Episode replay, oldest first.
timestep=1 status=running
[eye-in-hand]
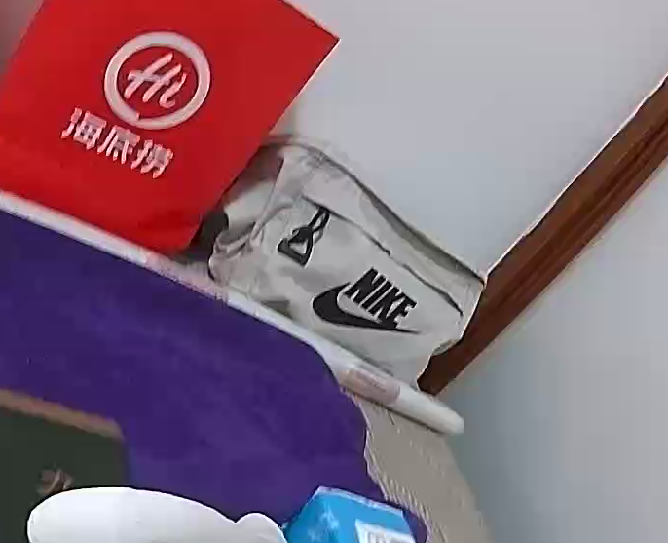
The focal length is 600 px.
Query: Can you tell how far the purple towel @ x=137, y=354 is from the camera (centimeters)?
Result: Looks like 41.5 cm.
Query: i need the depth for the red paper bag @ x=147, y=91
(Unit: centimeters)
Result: Estimated at 46.6 cm.
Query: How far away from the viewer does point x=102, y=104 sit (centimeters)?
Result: Roughly 45.8 cm from the viewpoint.
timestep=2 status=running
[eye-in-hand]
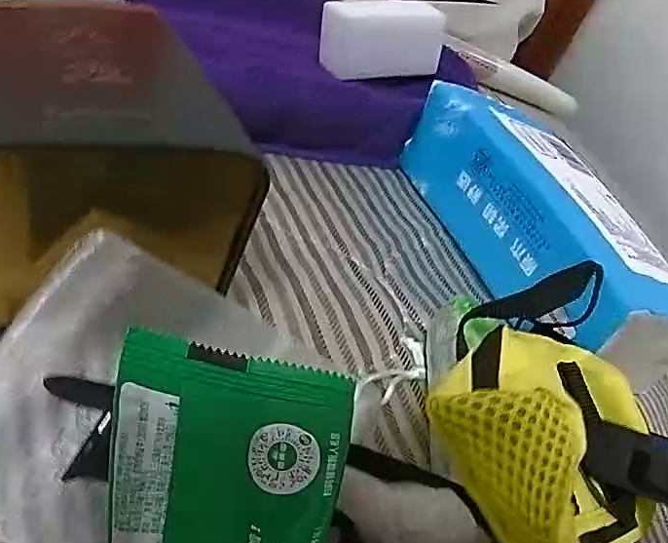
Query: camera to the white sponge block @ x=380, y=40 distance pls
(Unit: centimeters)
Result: Its depth is about 37.9 cm.
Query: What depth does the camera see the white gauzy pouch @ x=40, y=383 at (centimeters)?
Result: Around 13.2 cm.
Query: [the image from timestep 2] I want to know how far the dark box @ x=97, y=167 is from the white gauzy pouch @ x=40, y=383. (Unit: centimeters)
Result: 5.5 cm
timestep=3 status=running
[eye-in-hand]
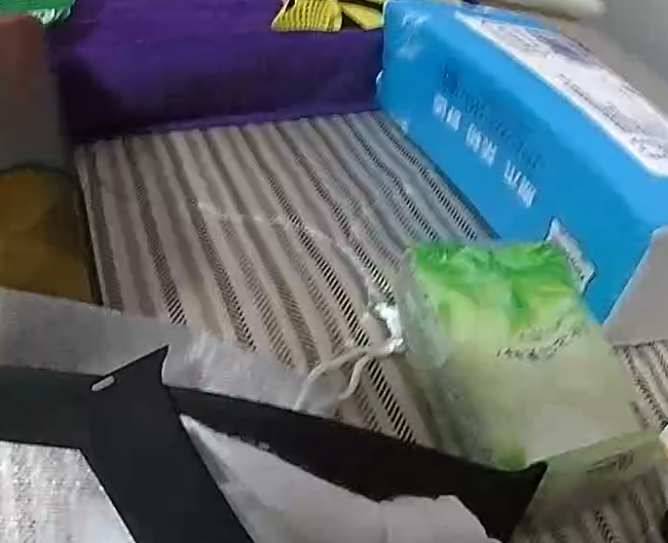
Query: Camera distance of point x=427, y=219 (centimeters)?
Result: 21.9 cm, roughly.
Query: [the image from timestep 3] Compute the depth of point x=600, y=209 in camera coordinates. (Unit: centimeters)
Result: Roughly 16.1 cm.
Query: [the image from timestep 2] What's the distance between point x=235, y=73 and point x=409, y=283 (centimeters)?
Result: Somewhere around 11.5 cm.
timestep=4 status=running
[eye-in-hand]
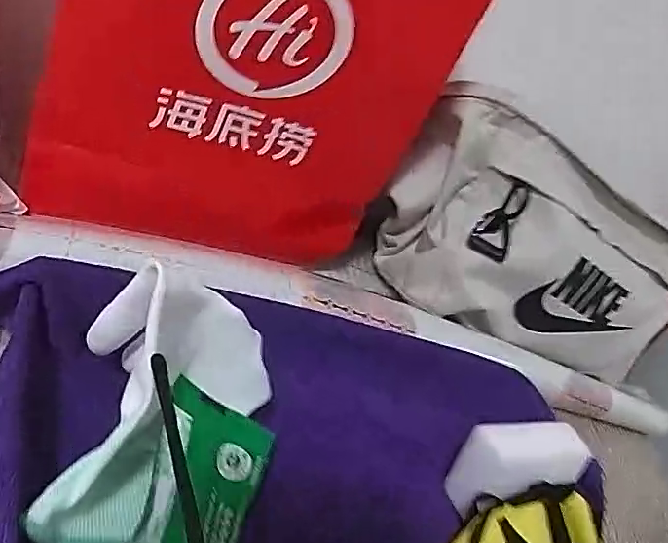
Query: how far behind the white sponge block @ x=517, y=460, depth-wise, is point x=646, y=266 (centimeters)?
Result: Point x=646, y=266 is farther by 20.4 cm.
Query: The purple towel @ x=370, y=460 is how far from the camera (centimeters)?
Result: It's 31.5 cm away.
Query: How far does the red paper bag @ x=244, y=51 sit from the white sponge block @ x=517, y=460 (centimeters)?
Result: They're about 26.1 cm apart.
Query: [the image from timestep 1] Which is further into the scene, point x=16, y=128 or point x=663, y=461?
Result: My answer is point x=663, y=461.
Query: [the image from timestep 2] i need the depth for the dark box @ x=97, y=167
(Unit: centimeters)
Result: Its depth is about 12.5 cm.
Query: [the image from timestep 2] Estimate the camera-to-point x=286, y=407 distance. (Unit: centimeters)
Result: Somewhere near 12.4 cm.
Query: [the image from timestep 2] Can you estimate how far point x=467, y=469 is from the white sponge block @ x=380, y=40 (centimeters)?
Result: It's about 30.9 cm.
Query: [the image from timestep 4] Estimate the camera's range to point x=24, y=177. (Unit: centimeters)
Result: About 32.9 cm.
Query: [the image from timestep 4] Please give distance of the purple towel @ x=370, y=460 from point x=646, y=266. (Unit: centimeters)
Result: It's about 34.8 cm.
